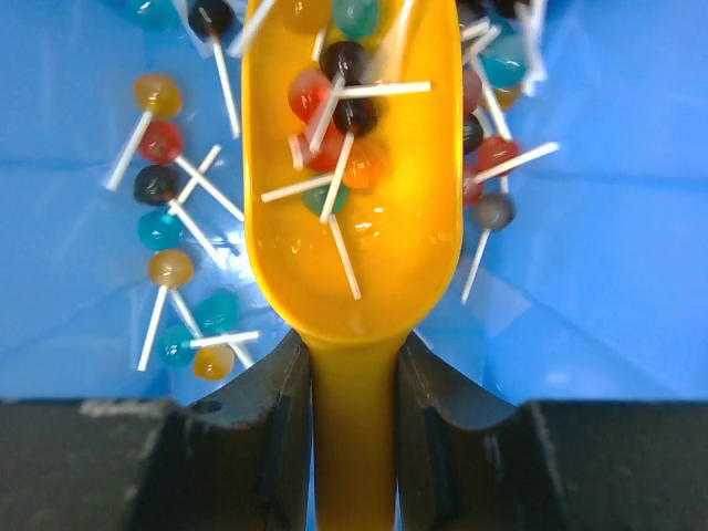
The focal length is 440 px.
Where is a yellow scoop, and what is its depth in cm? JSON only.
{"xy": [402, 229], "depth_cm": 12.3}
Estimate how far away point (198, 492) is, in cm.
4.6
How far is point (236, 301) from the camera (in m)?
0.223
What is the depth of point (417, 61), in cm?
12.2
